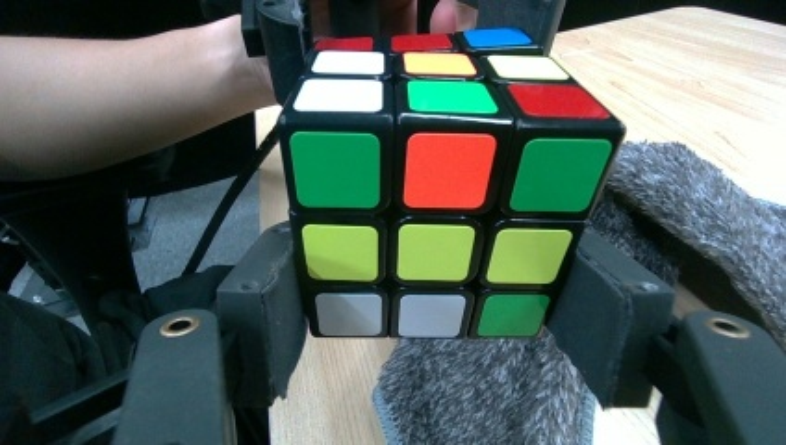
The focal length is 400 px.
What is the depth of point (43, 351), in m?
0.255
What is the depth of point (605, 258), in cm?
7.9
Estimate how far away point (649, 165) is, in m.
0.162
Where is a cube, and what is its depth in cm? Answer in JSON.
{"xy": [436, 177], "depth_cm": 7.0}
